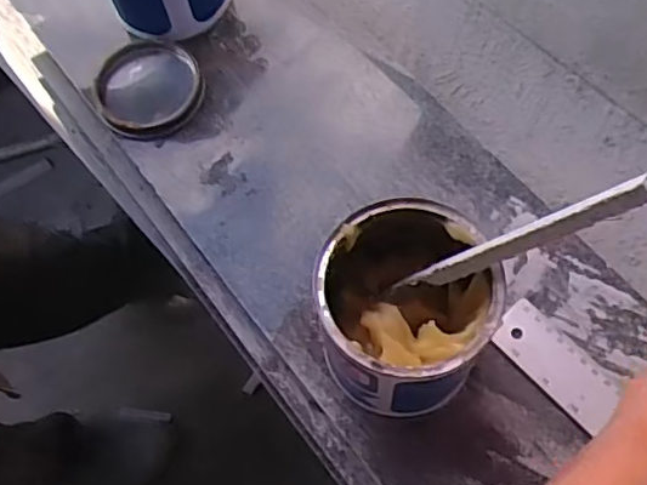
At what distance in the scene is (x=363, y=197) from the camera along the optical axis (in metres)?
0.523

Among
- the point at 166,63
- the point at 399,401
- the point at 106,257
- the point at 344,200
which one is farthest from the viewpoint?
the point at 106,257

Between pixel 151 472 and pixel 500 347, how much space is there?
913 millimetres

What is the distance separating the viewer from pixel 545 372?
1.518 feet

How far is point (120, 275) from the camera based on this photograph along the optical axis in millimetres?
1304

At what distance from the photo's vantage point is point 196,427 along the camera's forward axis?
4.262ft

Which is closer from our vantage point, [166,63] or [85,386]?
[166,63]

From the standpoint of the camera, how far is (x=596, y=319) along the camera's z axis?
0.478 meters

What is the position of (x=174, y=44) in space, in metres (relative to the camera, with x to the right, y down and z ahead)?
(-0.124, -0.165, 0.579)

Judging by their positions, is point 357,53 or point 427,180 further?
point 357,53

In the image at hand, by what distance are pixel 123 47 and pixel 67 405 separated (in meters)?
0.895

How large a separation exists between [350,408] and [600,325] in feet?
0.595

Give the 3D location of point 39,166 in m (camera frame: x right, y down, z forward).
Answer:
(-0.597, -0.159, 1.461)

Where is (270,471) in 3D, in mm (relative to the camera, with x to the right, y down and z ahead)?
(-106, 453, 1368)

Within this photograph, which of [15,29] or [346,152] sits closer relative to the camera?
[346,152]

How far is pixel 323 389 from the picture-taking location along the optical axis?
1.546 feet

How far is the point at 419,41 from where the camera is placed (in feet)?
2.144

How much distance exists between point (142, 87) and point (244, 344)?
0.233m

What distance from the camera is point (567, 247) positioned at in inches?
19.65

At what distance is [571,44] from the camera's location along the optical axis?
23.79 inches

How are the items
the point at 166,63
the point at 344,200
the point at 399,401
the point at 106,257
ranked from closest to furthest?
the point at 399,401 → the point at 344,200 → the point at 166,63 → the point at 106,257

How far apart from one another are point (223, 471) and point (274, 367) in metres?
0.899

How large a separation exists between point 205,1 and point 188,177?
154 mm
